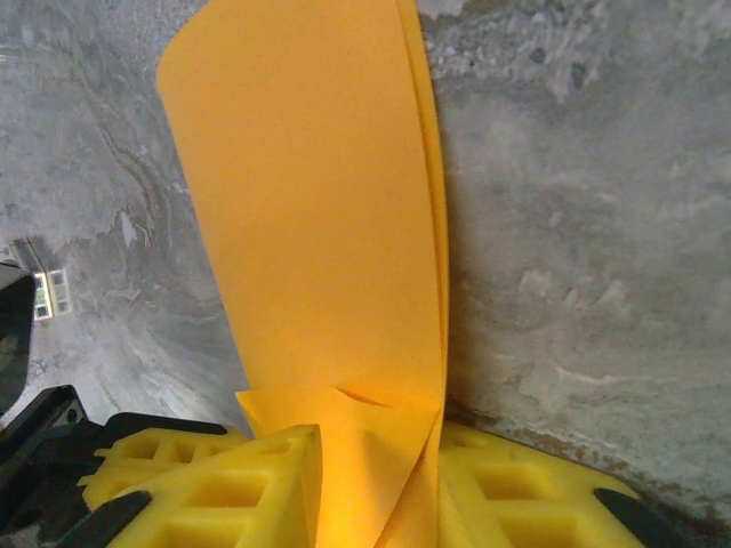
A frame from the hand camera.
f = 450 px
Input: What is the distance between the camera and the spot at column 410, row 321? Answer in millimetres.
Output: 93 millimetres
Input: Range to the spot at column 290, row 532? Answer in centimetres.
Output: 6.3 centimetres
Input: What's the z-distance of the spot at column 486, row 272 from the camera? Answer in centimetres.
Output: 7.8 centimetres
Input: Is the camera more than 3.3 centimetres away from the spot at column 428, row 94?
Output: Yes
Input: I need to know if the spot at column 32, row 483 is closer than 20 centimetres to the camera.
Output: Yes
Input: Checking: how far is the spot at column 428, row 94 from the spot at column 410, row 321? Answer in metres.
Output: 0.044 metres
